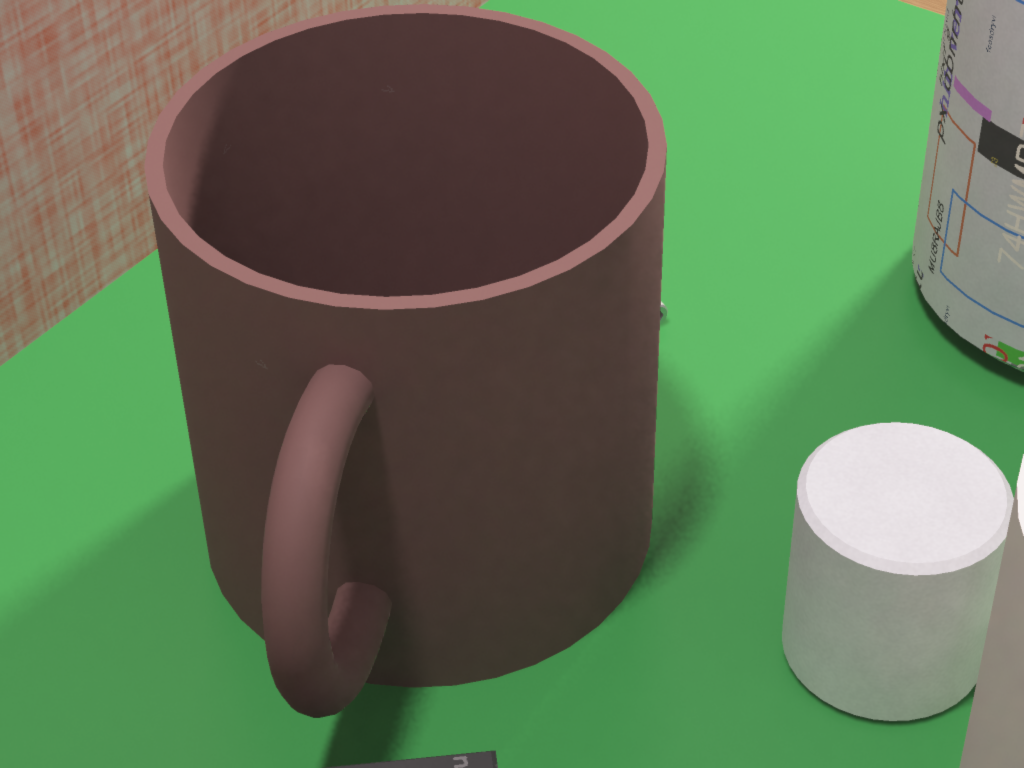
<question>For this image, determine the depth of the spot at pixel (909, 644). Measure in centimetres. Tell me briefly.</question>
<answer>Looks like 34.8 centimeters.</answer>
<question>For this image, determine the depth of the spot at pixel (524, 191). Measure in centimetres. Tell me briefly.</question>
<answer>Looks like 39.4 centimeters.</answer>
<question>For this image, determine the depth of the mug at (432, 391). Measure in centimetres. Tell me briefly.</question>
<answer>Looks like 32.3 centimeters.</answer>
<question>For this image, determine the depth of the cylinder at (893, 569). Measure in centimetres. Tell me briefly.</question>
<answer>Looks like 33.7 centimeters.</answer>
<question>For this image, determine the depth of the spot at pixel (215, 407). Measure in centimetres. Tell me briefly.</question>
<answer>Looks like 34.5 centimeters.</answer>
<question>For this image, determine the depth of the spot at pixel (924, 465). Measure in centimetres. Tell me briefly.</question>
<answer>Looks like 35.3 centimeters.</answer>
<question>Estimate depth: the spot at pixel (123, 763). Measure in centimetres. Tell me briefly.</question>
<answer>Looks like 35.9 centimeters.</answer>
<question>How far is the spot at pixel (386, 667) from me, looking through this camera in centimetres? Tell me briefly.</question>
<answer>It's 36.7 centimeters away.</answer>
